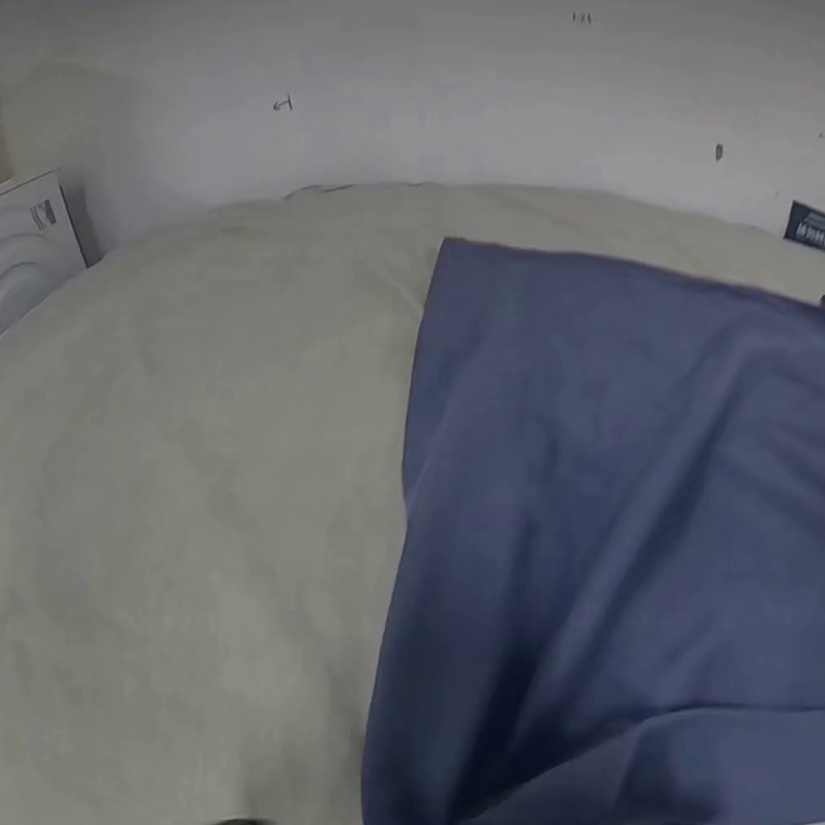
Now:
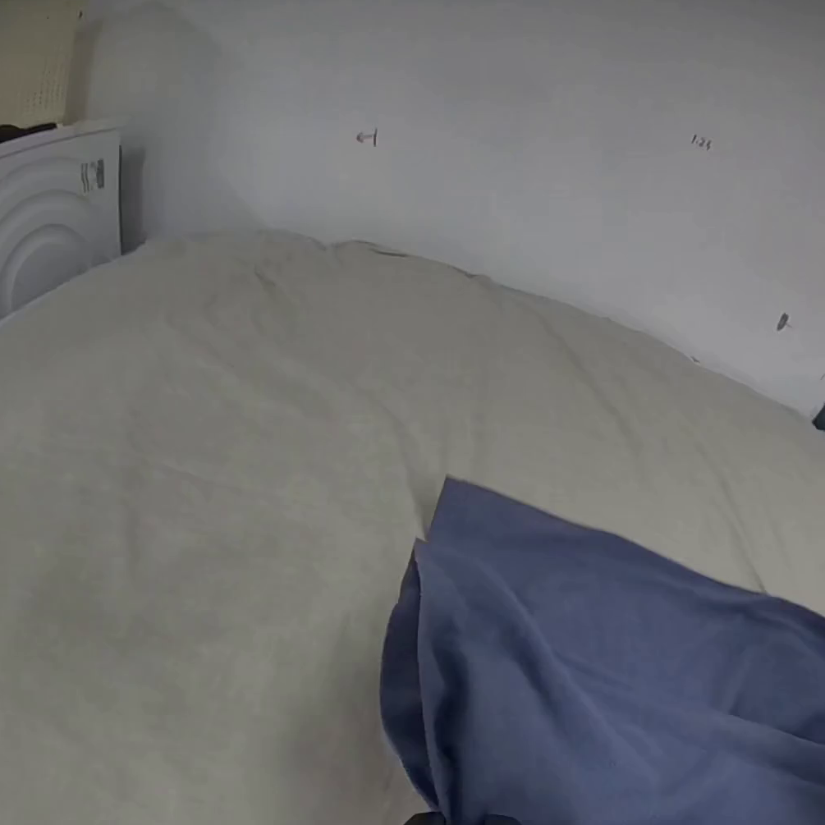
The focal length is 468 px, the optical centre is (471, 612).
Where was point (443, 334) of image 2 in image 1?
[398, 211]
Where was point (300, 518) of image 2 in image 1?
[296, 306]
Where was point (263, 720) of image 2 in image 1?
[276, 405]
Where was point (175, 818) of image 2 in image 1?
[189, 491]
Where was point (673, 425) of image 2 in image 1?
[630, 227]
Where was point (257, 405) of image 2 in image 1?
[244, 274]
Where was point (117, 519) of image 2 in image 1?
[137, 360]
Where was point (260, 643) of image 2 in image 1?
[270, 369]
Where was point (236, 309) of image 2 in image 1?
[210, 246]
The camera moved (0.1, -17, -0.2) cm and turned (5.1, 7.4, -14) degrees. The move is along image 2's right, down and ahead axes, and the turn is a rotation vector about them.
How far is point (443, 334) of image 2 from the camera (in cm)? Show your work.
In image 1: (398, 211)
Lens distortion: too large to triangulate
Depth by eye: about 52.3 cm
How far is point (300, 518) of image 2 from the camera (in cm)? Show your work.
In image 1: (296, 306)
Lens distortion: too large to triangulate
Depth by eye: about 29.3 cm
